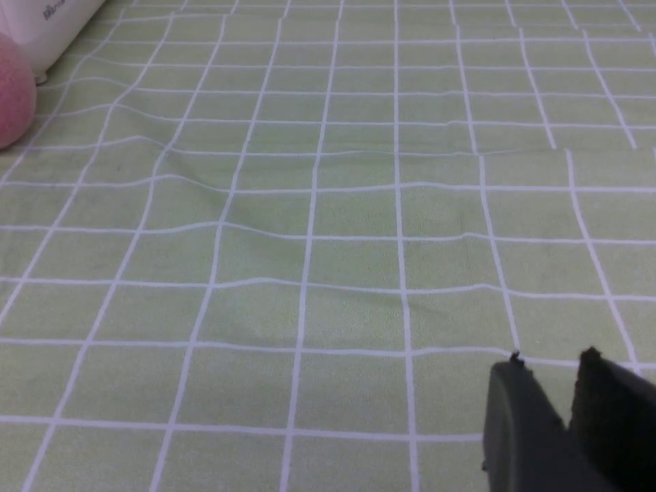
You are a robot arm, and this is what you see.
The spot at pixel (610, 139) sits 39.0 cm from the camera.
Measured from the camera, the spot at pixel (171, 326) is 28.7 cm away.
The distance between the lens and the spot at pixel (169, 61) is 49.1 cm.
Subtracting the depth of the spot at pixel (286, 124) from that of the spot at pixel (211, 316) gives -12.5 cm.
